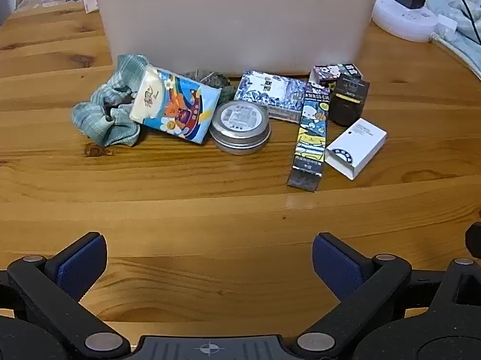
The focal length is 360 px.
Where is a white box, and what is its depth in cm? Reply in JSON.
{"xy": [356, 148], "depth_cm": 28.6}
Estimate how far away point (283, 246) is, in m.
0.24
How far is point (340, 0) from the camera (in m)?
0.30
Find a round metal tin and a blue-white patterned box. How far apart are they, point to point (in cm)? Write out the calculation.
Round metal tin: at (240, 126), depth ≈ 29.6 cm
Blue-white patterned box: at (271, 93), depth ≈ 32.5 cm
Gap across the image ≈ 4.5 cm
Depth gap = 32.5 - 29.6 = 2.9 cm
Distance = sqrt(gap across the image^2 + depth gap^2) = sqrt(4.5^2 + 2.9^2) = 5.4 cm
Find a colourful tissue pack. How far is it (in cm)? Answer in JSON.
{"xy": [173, 105], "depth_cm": 28.7}
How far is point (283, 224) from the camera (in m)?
0.25
